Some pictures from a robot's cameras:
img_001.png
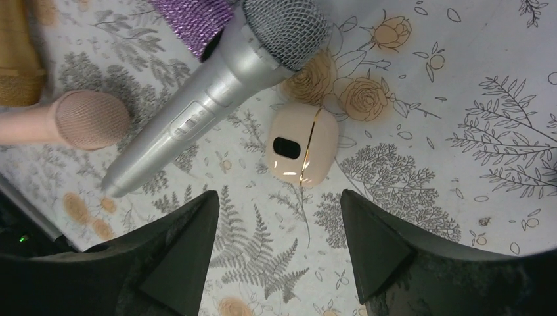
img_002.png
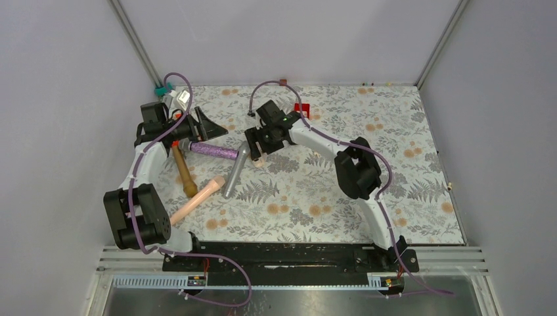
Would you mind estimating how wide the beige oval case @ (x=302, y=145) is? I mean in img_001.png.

about 0.044 metres

